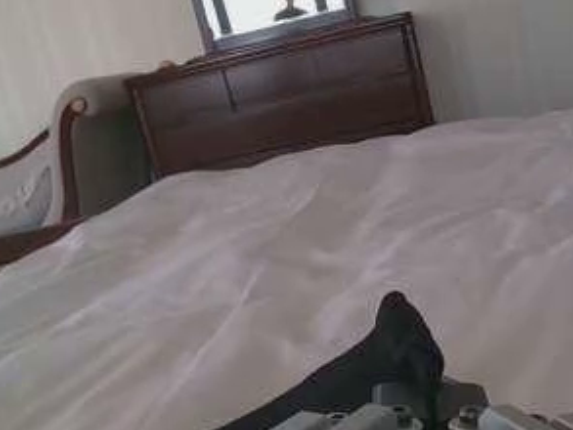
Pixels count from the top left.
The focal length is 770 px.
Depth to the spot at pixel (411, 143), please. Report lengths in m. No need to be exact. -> 1.3 metres
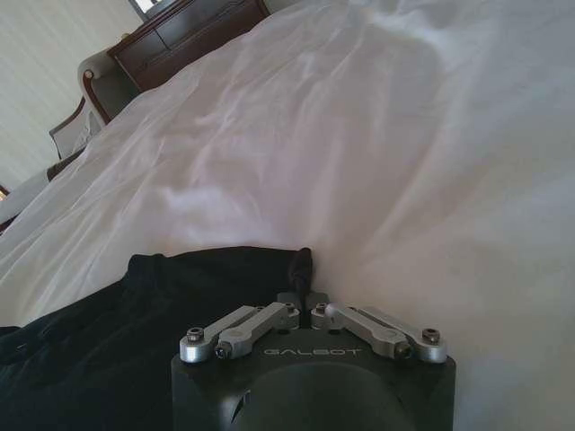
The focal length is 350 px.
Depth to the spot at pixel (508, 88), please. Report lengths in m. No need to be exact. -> 0.2 metres
